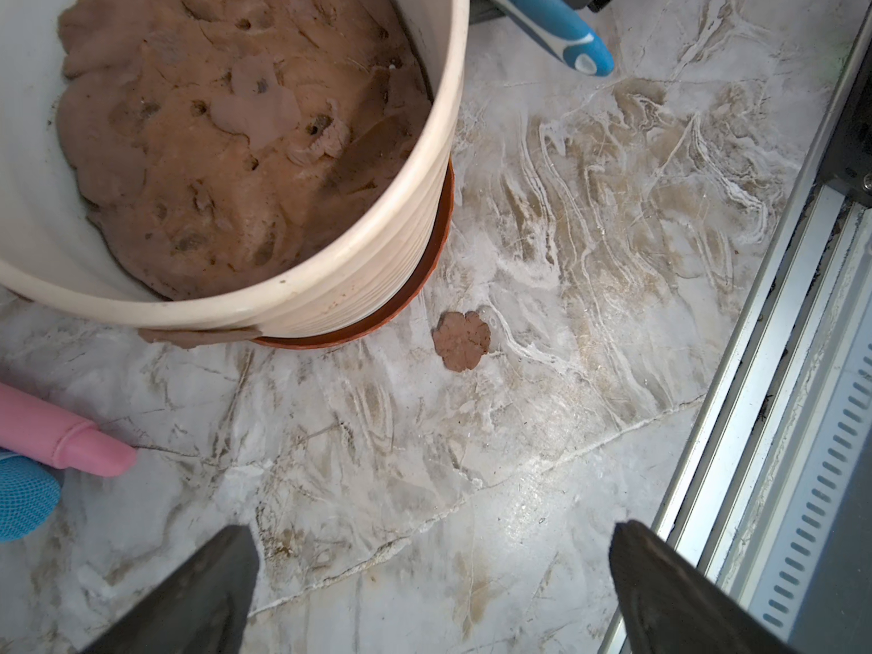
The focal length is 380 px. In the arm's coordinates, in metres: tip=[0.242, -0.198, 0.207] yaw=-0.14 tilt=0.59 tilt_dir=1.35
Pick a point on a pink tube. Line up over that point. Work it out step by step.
Pink tube: at (2, 412)
Where the gripper would land: (421, 430)
Offset right in the image ≈ -0.271 m
Offset up in the image ≈ 0.017 m
Image right, in the arm's axes = (cos(yaw), sin(yaw)) = (cos(-0.14), sin(-0.14)) = (0.990, -0.140)
Image up, in the arm's axes = (-sin(yaw), cos(yaw)) = (0.140, 0.990)
Move = offset right · image right + offset up · image up = -0.271 · (0.990, -0.140) + 0.017 · (0.140, 0.990) = (-0.266, 0.055) m
New position = tip + move = (0.242, -0.198) + (-0.266, 0.055) = (-0.024, -0.143) m
Length of the move = √((-0.266)² + 0.055²) = 0.272 m
Lined up before moving (within 0.02 m)? 0.272 ≥ 0.02, so no
